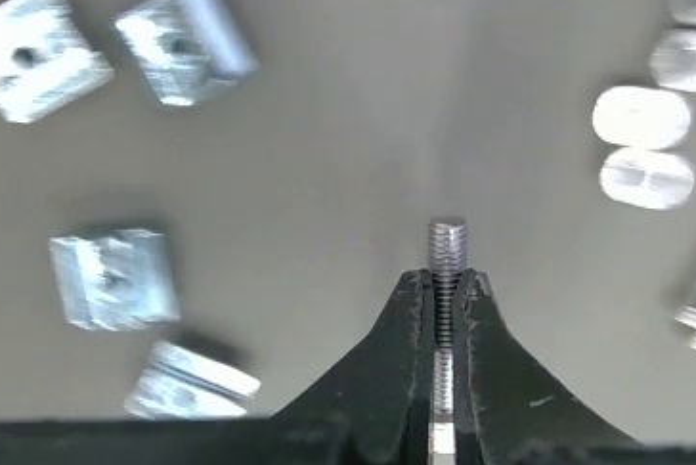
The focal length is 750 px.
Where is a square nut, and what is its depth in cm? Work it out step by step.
Pixel: (23, 54)
Edge pixels: (3, 4), (58, 107)
Apparent size = √((58 - 3)² + (107 - 4)²) = 117 px
Actual size ≈ 2.1 cm
Distance from the camera = focal length · actual size / apparent size = 750 · 2.1 / 117 = 13.5 cm
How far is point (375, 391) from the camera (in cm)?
8.7
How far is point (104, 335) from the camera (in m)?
0.16
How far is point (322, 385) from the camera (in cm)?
8.9
